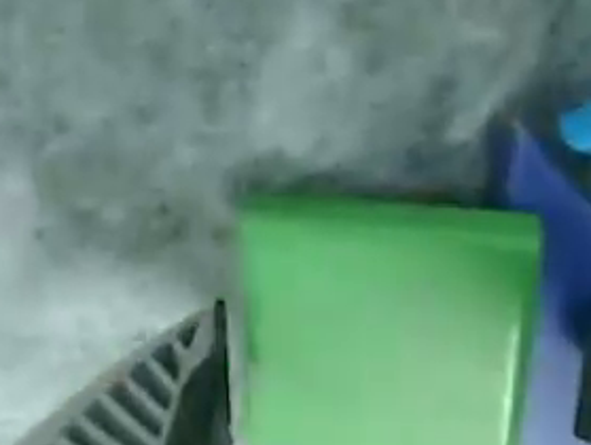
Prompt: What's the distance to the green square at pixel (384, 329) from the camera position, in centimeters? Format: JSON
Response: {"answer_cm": 11.7}

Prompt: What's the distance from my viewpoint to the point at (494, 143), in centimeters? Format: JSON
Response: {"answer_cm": 11.4}

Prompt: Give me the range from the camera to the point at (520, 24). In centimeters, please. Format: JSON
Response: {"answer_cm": 10.7}

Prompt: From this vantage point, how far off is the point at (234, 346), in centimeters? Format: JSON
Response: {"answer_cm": 12.8}

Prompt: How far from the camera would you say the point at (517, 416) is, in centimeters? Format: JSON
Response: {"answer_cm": 12.1}

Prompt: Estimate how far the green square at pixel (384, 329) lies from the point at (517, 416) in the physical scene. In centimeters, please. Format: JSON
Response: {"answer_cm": 2.1}

